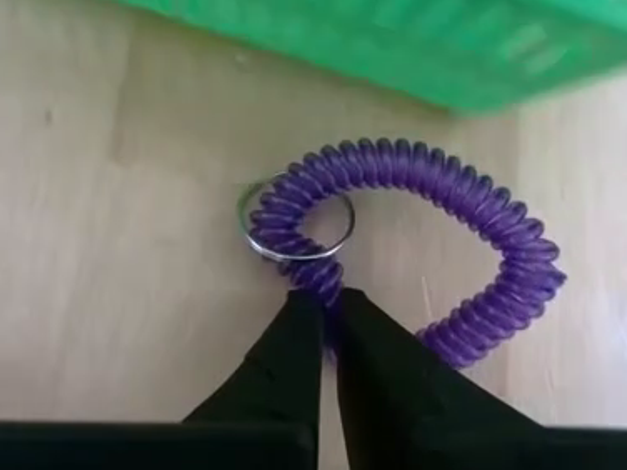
Give the depth of the surface at (x=285, y=219) relative to the camera. Give it in cm.
Answer: 10.7 centimetres
Tell me the distance between the surface at (x=54, y=107) and the surface at (x=285, y=219). Give it in cm.
Answer: 5.5 centimetres
So how far away from us is the surface at (x=202, y=79) in this picture? Give it in cm.
Answer: 11.9 centimetres
Could you estimate how far the surface at (x=60, y=125) is from the camera? Give it in cm.
Answer: 11.0 centimetres
From where this photo was taken, how far away is the surface at (x=17, y=234)? Give it in cm.
Answer: 10.4 centimetres
Report the point-to-point distance between the surface at (x=60, y=125) and the surface at (x=17, y=234). Give it in cm.
Answer: 2.5 centimetres
I need the actual distance from the surface at (x=202, y=79) to the surface at (x=209, y=177), not the on-screen one. Give it in cm.
Answer: 2.3 centimetres
Estimate the distance from the camera to the surface at (x=295, y=17). Give it in cm.
Answer: 10.1 centimetres
